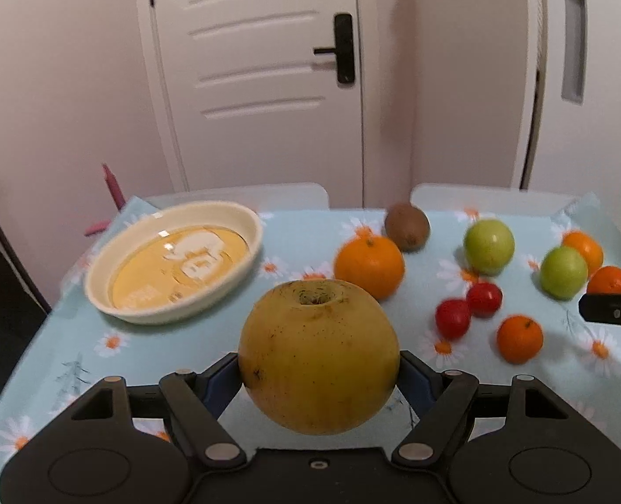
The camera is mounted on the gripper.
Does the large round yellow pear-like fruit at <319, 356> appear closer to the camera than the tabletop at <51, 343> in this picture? yes
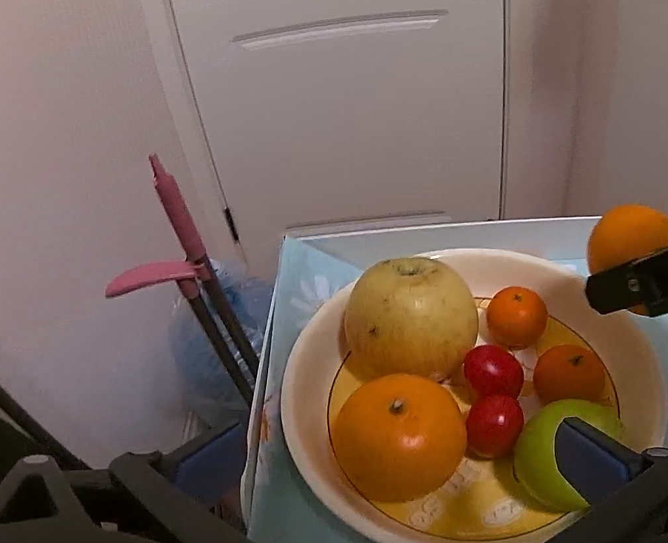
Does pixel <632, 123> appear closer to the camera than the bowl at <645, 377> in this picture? no
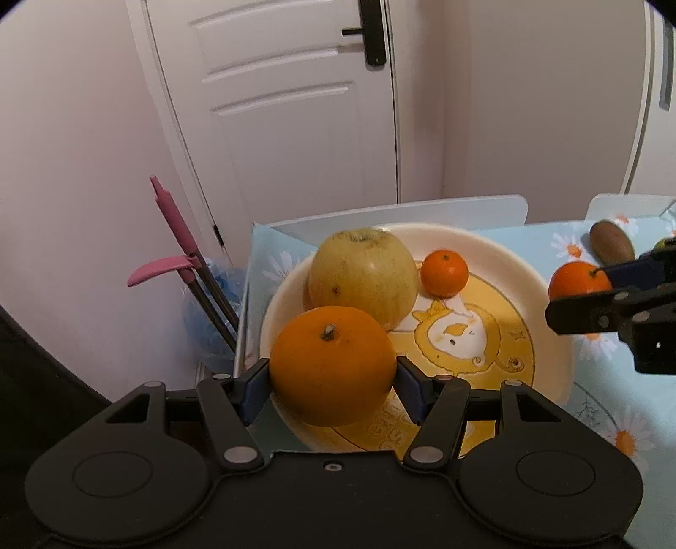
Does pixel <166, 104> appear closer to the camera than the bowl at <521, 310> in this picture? no
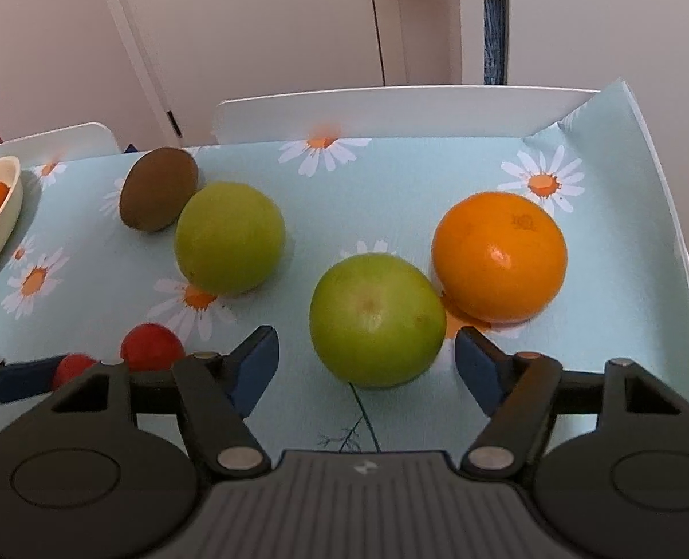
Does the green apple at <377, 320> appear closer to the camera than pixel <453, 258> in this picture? yes
